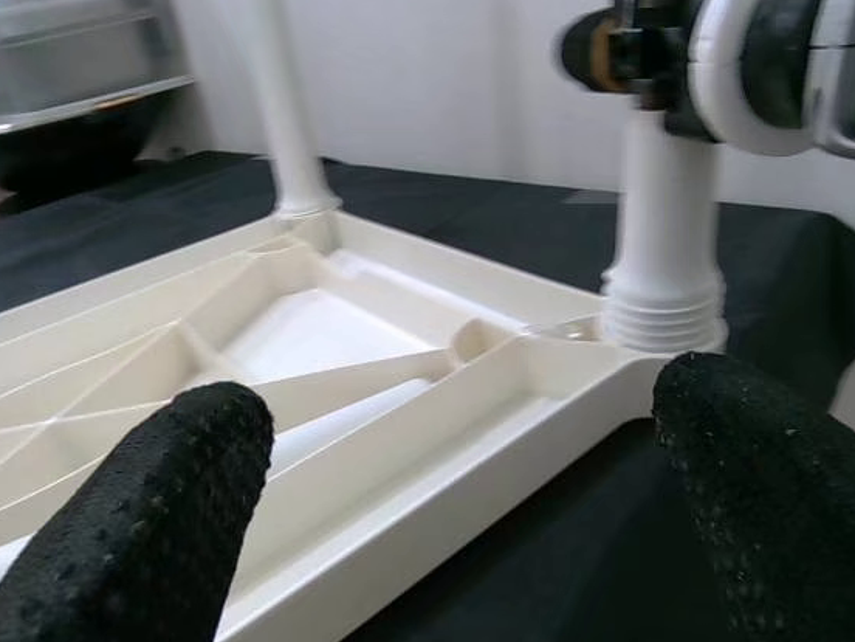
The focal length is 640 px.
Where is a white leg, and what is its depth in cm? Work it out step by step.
Position in the image: (662, 289)
Opposite edges: (664, 132), (664, 352)
Span in the image = 352 - 132 = 220 px
Real span: about 8.5 cm
Distance = focal length * real span / span in the image = 640 * 8.5 / 220 = 24.7 cm
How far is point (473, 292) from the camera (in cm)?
36.2
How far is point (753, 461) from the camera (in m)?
0.077
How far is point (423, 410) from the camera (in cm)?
25.4
